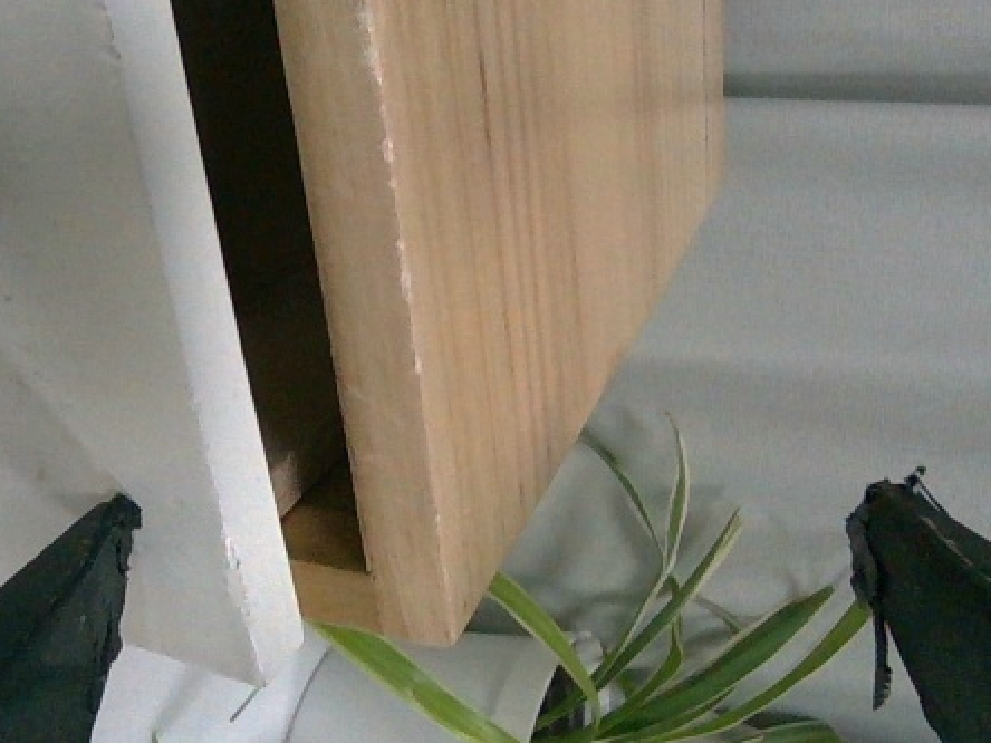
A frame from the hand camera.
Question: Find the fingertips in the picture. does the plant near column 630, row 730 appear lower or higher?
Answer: Lower.

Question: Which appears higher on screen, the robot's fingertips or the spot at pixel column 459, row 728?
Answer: The robot's fingertips.

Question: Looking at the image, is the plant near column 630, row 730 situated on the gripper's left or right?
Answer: Right.

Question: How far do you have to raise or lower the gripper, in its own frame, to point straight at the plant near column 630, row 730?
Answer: Down 13.7 in.

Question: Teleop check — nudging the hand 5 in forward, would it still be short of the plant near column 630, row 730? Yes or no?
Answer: Yes.

